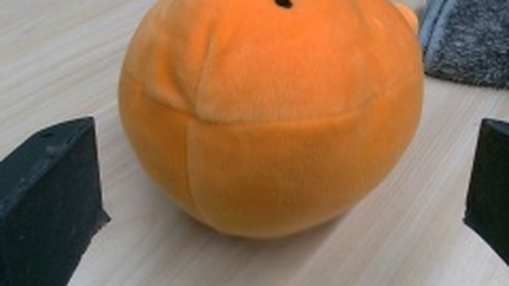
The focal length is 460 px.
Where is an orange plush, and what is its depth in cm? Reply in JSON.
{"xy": [270, 81], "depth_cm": 13.6}
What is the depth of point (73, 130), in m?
0.089
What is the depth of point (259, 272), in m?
0.196
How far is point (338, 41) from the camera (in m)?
0.146
